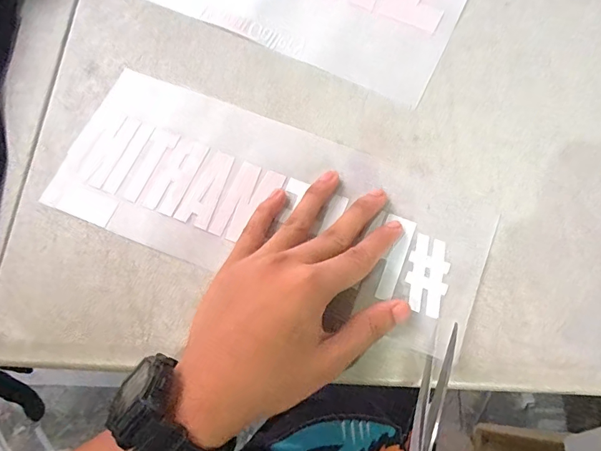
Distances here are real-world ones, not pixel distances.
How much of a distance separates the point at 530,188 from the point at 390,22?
175 mm

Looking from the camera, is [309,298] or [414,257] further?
[414,257]

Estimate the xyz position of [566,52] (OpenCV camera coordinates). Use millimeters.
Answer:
(211, -137, 332)

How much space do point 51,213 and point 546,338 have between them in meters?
0.341

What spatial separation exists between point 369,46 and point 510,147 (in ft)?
0.447

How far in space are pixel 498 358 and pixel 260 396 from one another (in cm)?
14.7

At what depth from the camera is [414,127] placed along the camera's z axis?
316 mm

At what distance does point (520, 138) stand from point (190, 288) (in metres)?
0.259

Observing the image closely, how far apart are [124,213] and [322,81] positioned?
17.9cm

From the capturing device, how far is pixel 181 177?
0.310 meters

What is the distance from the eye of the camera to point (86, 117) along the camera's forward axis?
33.2cm

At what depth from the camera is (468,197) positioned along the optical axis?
0.968ft

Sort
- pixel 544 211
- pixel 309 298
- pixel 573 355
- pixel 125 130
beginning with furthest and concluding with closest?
1. pixel 125 130
2. pixel 544 211
3. pixel 573 355
4. pixel 309 298

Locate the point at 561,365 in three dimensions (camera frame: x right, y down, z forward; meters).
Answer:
(0.159, 0.085, 0.255)

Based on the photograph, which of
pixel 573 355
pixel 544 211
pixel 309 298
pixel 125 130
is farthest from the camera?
pixel 125 130

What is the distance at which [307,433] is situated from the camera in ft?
1.448

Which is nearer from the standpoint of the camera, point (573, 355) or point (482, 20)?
point (573, 355)

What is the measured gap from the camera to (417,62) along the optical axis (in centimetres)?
33.6

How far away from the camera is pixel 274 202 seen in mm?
288

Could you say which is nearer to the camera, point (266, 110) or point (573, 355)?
point (573, 355)

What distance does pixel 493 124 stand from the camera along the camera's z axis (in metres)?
0.313

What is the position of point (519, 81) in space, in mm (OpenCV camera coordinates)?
(170, -112, 326)

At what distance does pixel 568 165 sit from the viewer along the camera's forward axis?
299 mm
